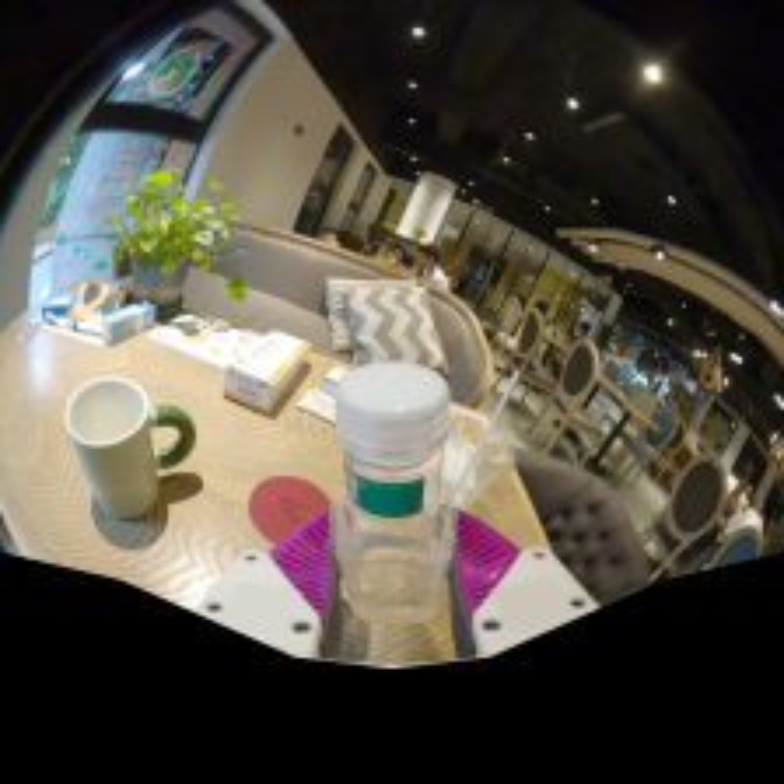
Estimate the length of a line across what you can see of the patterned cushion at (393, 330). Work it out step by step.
True size ≈ 35.3 cm
Opposite edges: (351, 330), (435, 330)
Size in the image = 435 - 351 = 84 px
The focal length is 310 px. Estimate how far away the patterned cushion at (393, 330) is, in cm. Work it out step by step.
Distance from the camera = focal length · true size / size in the image = 310 · 35.3 / 84 = 130.3 cm
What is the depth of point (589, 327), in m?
3.739
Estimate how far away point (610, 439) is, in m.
2.246
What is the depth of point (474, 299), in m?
5.847
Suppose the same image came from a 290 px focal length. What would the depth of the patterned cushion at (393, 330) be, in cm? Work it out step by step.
Distance from the camera = focal length · true size / size in the image = 290 · 35.3 / 84 = 121.9 cm
